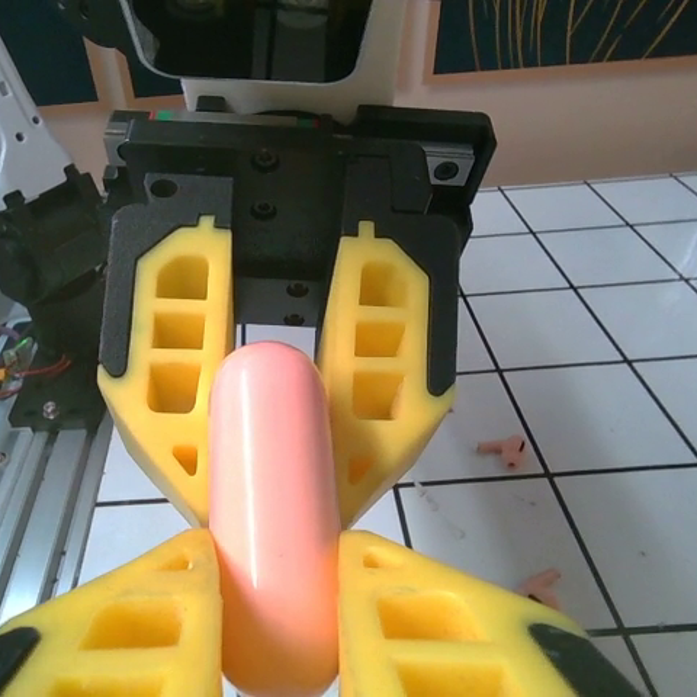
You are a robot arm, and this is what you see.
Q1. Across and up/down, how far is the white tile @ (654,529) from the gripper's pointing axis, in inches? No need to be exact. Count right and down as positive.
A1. (9, 7)

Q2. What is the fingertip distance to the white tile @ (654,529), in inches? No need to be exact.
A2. 13

